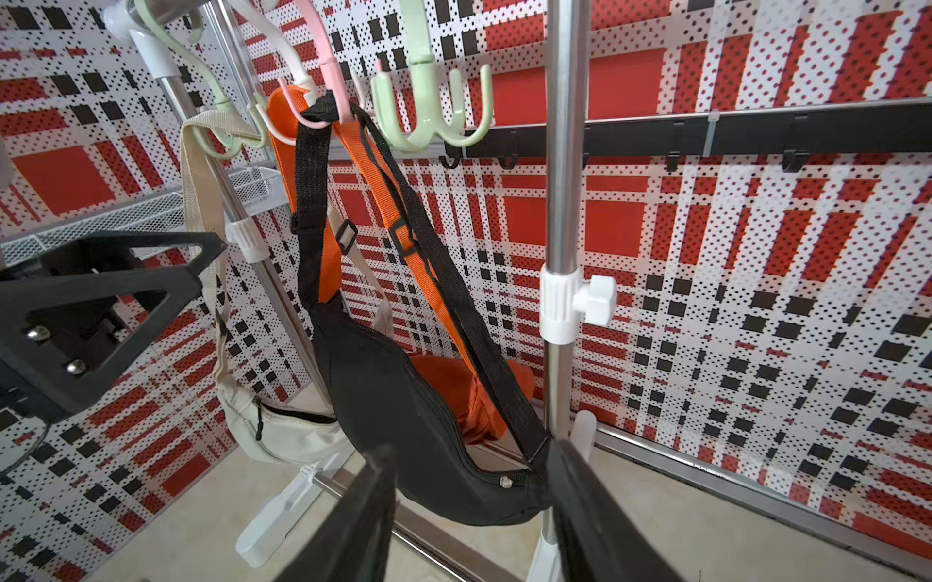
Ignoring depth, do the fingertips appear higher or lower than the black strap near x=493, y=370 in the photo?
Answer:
lower
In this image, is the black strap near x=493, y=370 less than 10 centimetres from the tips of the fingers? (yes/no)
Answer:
no
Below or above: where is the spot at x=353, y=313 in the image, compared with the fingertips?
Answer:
above
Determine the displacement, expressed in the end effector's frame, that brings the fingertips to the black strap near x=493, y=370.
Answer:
1.8 centimetres to the right / 8.6 centimetres down / 14.5 centimetres forward
